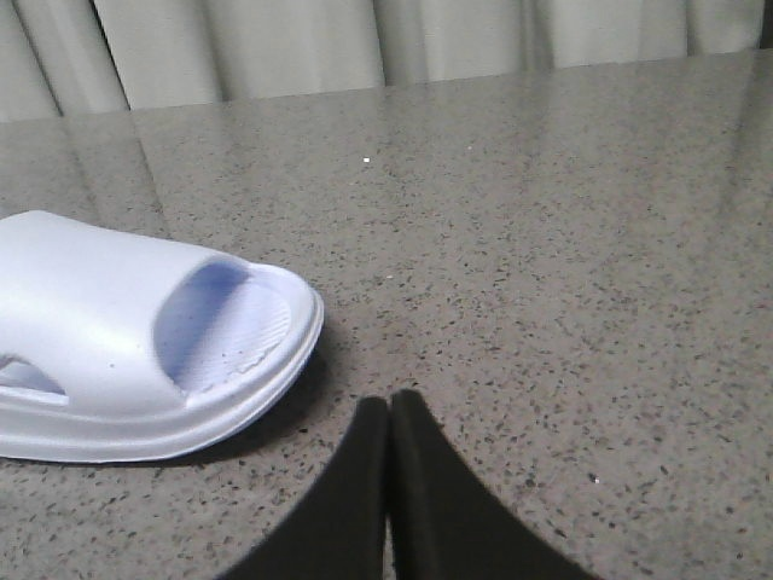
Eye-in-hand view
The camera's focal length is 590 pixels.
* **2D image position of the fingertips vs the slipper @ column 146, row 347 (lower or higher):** lower
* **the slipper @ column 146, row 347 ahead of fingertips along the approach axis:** 0.069 metres
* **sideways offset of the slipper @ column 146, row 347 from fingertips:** left: 0.076 metres
